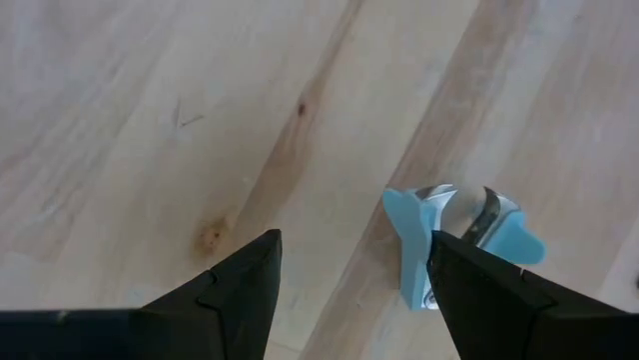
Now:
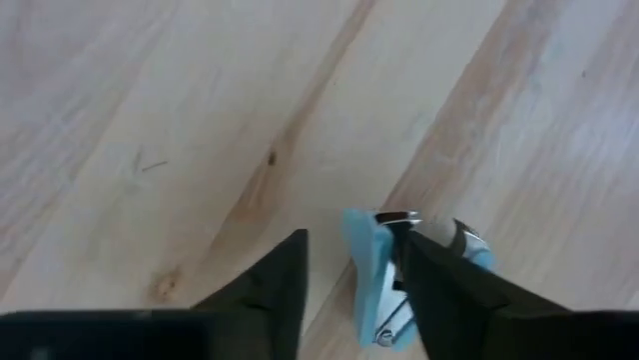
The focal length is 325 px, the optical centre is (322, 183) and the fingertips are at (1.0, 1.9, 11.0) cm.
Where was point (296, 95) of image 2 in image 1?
[319, 49]
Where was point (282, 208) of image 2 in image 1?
[313, 158]
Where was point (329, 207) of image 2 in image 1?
[357, 156]
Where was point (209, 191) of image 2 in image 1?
[244, 143]
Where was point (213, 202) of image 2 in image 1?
[249, 154]
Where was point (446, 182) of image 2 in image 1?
[461, 125]
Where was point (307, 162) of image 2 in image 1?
[334, 111]
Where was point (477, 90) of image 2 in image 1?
[482, 40]
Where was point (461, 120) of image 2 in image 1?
[470, 67]
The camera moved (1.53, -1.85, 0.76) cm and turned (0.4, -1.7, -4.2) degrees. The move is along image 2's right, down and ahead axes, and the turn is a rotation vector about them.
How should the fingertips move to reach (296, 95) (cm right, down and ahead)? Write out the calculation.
Same point in image 1: (319, 49)
Lens distortion: small
With the camera's turn undone = (319, 49) rotated by (-0.4, 1.7, 4.2) degrees = (338, 52)
Parallax in y = 52 - 95 = -43 px
Pixels from centre = 52 - 183 = -131 px
Depth = (focal length · move down - pixels from centre · move ahead) / parallax = (325 · (-1.85) - (-131) · 0.76) / (-43) = (-601.25 - (-99.56)) / (-43) = -501.69 / (-43) = 11.7 cm
Right of the camera = (x - centre x) · depth / focal length = (296 - 322) · 11.7 / 325 = -0.9 cm
Down from the camera = (y - centre y) · depth / focal length = (95 - 183) · 11.7 / 325 = -3.2 cm
Offset = (right, down, depth) - fingertips = (-0.9, -3.2, 11.7) - (1.0, 1.9, 11.0) = (-1.9, -5.1, 0.7) cm
Would the fingertips close on that exact spot? no
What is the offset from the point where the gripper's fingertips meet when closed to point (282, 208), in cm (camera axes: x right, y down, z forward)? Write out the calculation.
Same point in image 1: (313, 158)
Lens distortion: small
With the camera's turn undone = (313, 158) rotated by (-0.4, 1.7, 4.2) degrees = (324, 160)
Parallax in y = 160 - 208 = -48 px
Pixels from centre = 160 - 183 = -23 px
Depth = (focal length · move down - pixels from centre · move ahead) / parallax = (325 · (-1.85) - (-23) · 0.76) / (-48) = (-601.25 - (-17.48)) / (-48) = -583.77 / (-48) = 12.2 cm
Right of the camera = (x - centre x) · depth / focal length = (282 - 322) · 12.2 / 325 = -1.5 cm
Down from the camera = (y - centre y) · depth / focal length = (208 - 183) · 12.2 / 325 = 0.9 cm
Offset = (right, down, depth) - fingertips = (-1.5, 0.9, 12.2) - (1.0, 1.9, 11.0) = (-2.5, -1.0, 1.2) cm
Would the fingertips close on that exact spot? maybe
